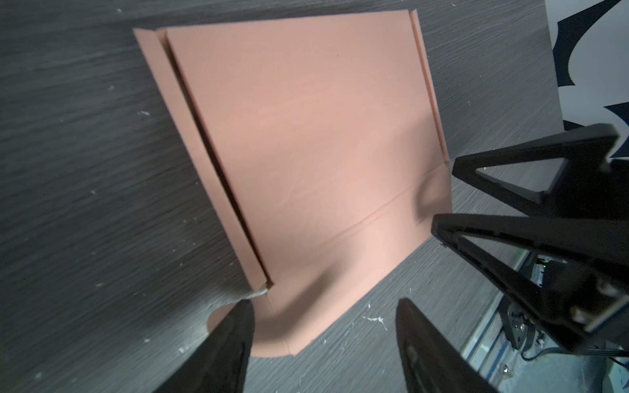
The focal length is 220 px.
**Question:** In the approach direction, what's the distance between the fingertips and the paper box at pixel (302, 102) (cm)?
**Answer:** 4.8 cm

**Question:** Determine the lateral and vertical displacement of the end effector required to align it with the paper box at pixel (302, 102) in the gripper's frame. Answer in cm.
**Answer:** left: 0.8 cm and up: 7.4 cm

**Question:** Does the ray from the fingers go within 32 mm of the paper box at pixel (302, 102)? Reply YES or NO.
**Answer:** NO

